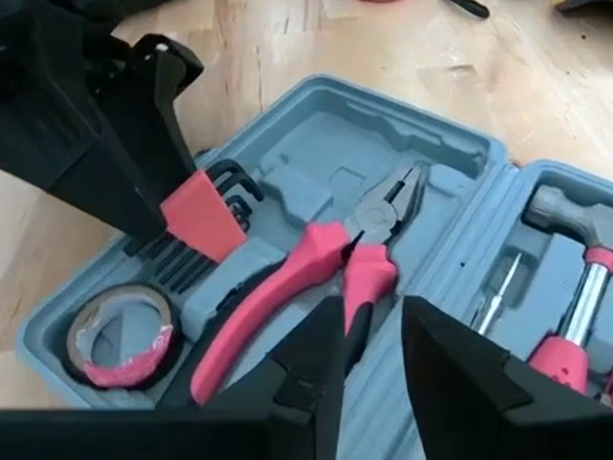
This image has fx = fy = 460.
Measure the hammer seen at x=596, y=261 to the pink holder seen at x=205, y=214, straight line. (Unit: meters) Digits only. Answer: 0.163
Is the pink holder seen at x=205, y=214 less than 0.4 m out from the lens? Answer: Yep.
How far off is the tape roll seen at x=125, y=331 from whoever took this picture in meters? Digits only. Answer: 0.187
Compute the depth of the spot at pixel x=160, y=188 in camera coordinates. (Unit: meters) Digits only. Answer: 0.213
